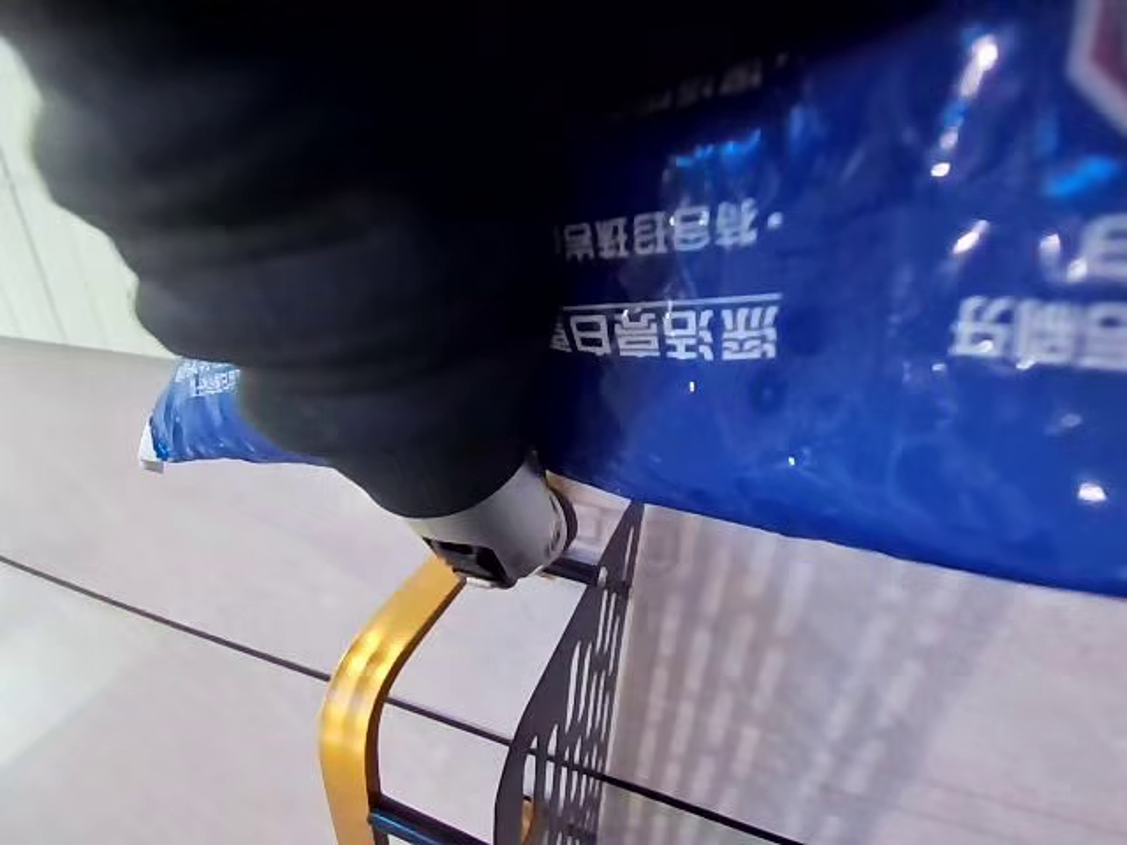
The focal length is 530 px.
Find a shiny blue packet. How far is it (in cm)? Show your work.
Position in the image: (846, 352)
Edge pixels: (832, 48), (832, 541)
Apparent size = 541 − 48 = 493 px
Physical size ≈ 5.0 cm
Distance from the camera = focal length × physical size / apparent size = 530 × 5.0 / 493 = 5.4 cm
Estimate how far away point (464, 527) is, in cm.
8.4
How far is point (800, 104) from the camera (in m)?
0.04
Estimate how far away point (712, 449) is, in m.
0.07
